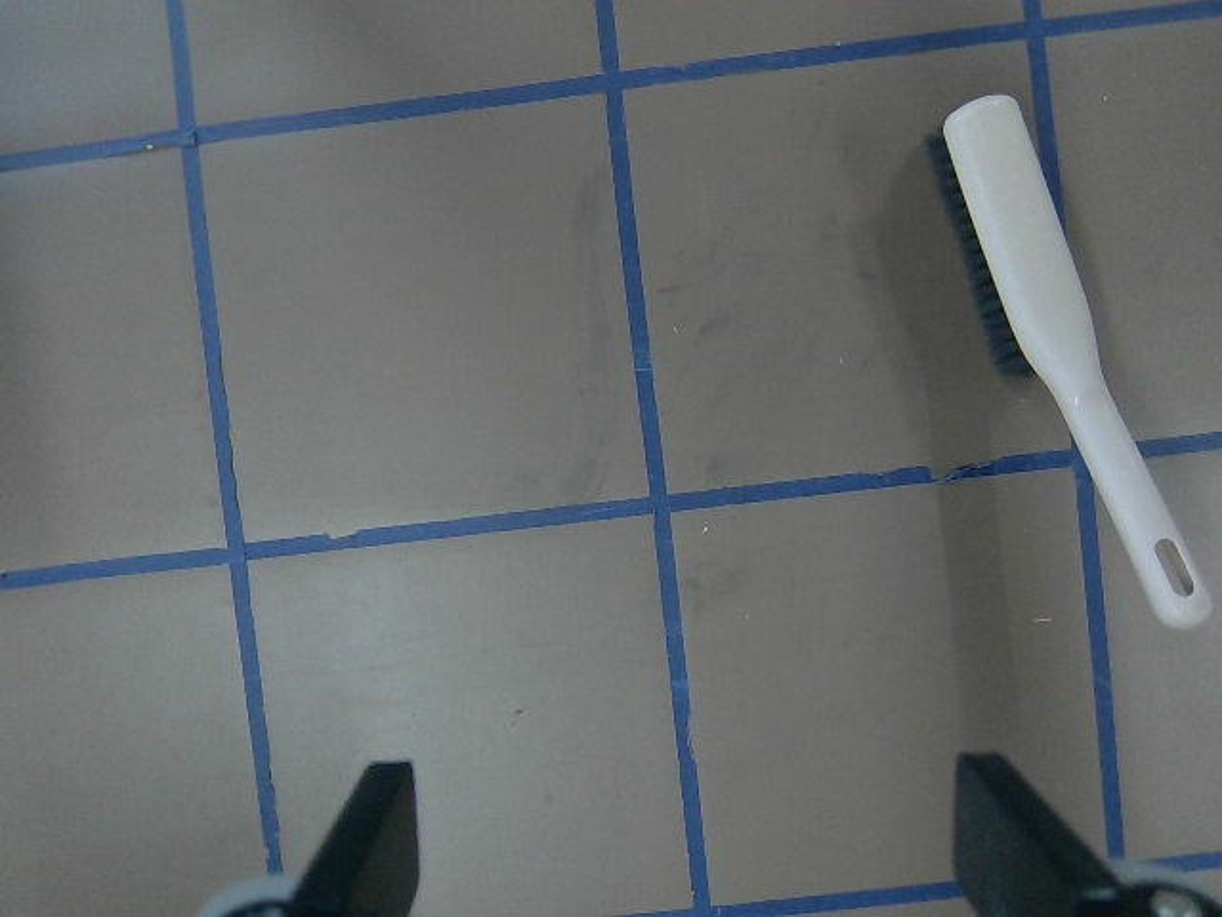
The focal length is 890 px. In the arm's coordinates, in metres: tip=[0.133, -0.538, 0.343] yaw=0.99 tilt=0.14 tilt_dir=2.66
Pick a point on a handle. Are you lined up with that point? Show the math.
Handle: at (1173, 583)
Where the gripper would land: (652, 584)
Offset right in the image ≈ 0.242 m
Offset up in the image ≈ 0.005 m
Image right, in the arm's axes = (cos(yaw), sin(yaw)) = (cos(0.99), sin(0.99)) = (0.549, 0.836)
Image up, in the arm's axes = (-sin(yaw), cos(yaw)) = (-0.836, 0.549)
Move = offset right × image right + offset up × image up = 0.242 × (0.549, 0.836) + 0.005 × (-0.836, 0.549) = (0.129, 0.205) m
Goal = tip + move = (0.133, -0.538) + (0.129, 0.205) = (0.262, -0.333) m
Distance to move = √(0.129² + 0.205²) = 0.242 m
Lined up (within 0.02 m)? 0.242 ≥ 0.02, so no
